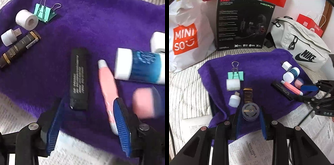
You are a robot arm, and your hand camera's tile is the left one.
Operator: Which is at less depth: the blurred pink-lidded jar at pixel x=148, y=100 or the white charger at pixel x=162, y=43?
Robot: blurred pink-lidded jar
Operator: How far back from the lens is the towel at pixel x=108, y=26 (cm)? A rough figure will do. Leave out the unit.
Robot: 20
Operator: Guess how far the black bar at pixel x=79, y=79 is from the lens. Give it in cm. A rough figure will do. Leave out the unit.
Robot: 15
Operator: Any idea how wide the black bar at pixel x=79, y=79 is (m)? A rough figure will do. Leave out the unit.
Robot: 0.02
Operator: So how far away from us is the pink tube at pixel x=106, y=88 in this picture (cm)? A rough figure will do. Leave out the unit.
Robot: 15
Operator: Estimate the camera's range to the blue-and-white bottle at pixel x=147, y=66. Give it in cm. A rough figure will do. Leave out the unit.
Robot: 13
